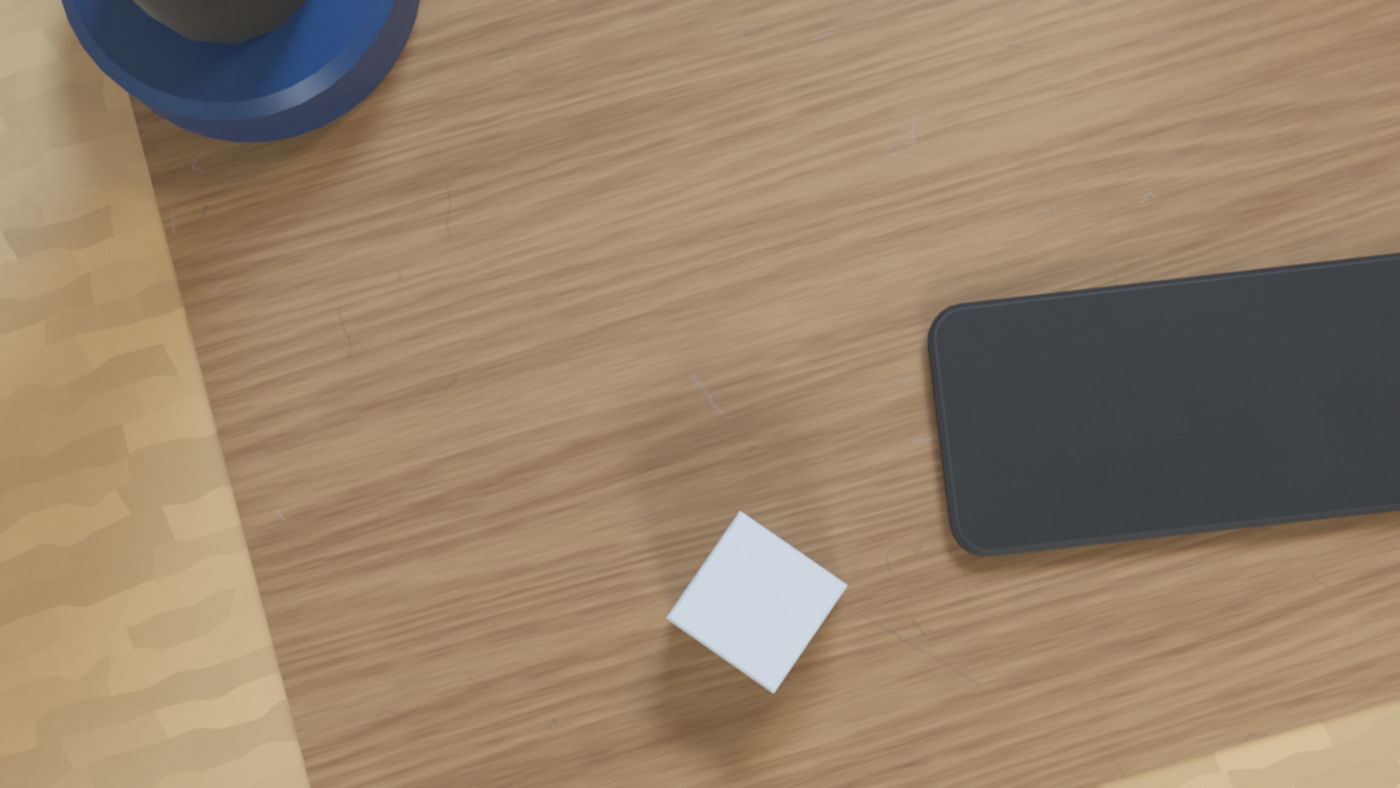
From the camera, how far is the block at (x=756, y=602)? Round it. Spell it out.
Fifty-two centimetres
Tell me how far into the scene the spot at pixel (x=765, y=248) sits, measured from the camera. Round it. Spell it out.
Fifty-six centimetres
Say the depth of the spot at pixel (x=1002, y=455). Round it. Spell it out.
Fifty-five centimetres
